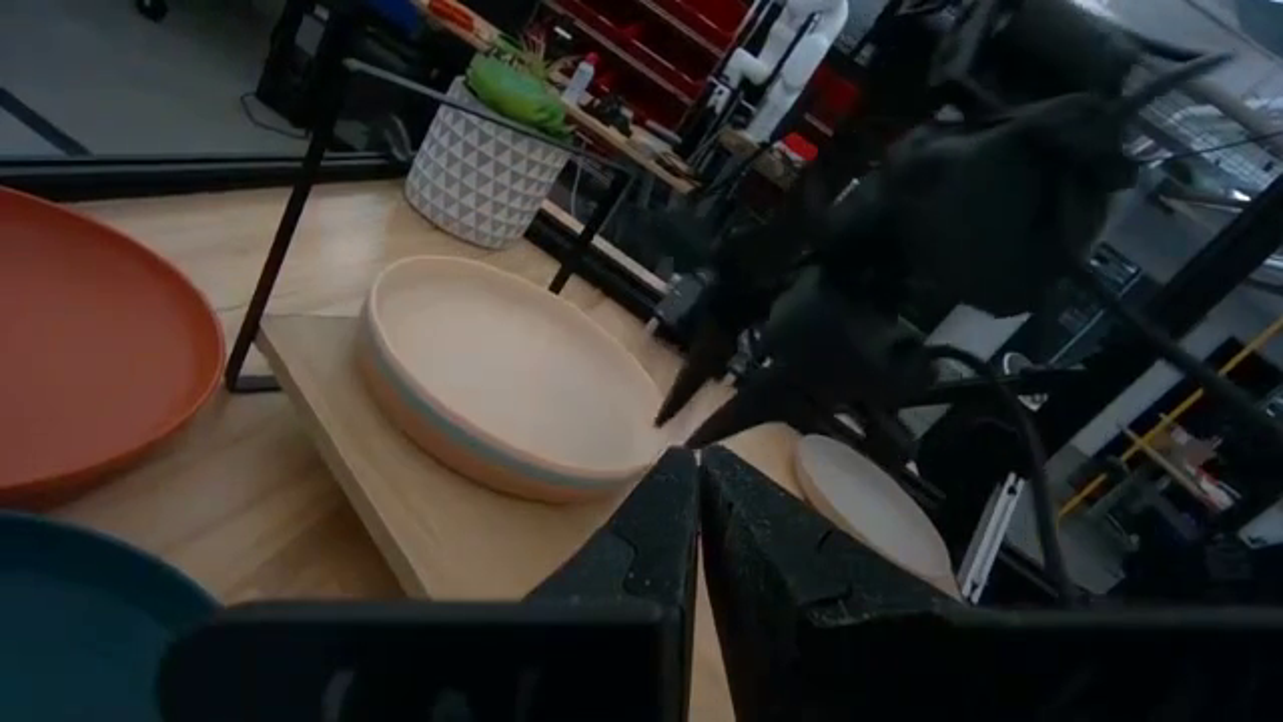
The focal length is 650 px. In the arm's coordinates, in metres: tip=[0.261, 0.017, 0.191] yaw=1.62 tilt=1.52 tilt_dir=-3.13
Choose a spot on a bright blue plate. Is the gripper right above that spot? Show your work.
Bright blue plate: at (101, 602)
Where the gripper would land: below the image
Gap right in the image ~ -0.108 m
Gap up in the image ~ 0.076 m
Image right, in the arm's axes = (cos(yaw), sin(yaw)) = (cos(1.62), sin(1.62)) = (-0.049, 0.999)
Image up, in the arm's axes = (-sin(yaw), cos(yaw)) = (-0.999, -0.049)
Move = gap right * image right + gap up * image up = -0.108 * (-0.049, 0.999) + 0.076 * (-0.999, -0.049) = (-0.071, -0.112) m
Goal = tip + move = (0.261, 0.017) + (-0.071, -0.112) = (0.190, -0.095) m
Length of the move = sqrt((-0.071)**2 + (-0.112)**2) = 0.133 m
Lined up (within 0.02 m)? 0.133 >= 0.02, so no
